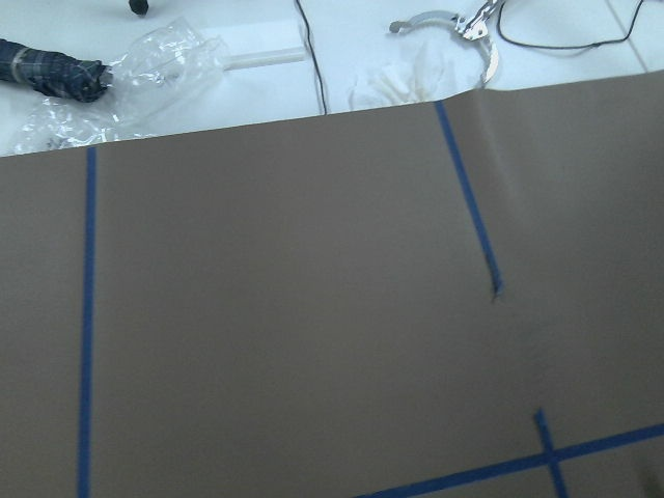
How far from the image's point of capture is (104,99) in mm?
663

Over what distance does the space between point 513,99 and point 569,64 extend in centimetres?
25.6

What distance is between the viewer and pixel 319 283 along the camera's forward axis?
0.487 m

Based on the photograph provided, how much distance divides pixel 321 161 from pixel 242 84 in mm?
246

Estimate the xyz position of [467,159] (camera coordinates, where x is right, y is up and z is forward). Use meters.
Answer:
(0.155, 0.107, 0.556)

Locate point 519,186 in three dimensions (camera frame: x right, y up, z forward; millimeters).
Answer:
(212, 74, 547)

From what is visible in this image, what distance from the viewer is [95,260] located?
482 millimetres

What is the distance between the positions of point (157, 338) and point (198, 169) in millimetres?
188

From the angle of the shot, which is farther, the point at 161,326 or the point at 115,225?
the point at 115,225

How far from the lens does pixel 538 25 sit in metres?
0.795

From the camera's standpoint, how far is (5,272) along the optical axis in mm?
471

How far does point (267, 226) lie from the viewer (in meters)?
0.508

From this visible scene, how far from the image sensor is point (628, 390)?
0.464m

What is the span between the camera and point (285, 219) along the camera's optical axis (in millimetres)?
513

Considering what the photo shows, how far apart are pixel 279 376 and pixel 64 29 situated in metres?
0.631

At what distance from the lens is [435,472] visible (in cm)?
42.6

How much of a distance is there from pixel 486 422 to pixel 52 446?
385mm

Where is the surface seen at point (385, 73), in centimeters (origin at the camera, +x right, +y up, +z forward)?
(8.0, 27.1, 73.1)

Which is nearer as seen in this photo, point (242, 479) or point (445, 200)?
point (242, 479)

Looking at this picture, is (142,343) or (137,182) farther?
(137,182)

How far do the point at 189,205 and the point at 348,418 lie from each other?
27.0 centimetres

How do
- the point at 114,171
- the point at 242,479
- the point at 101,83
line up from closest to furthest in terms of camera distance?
the point at 242,479
the point at 114,171
the point at 101,83

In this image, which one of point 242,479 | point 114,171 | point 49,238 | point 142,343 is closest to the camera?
point 242,479
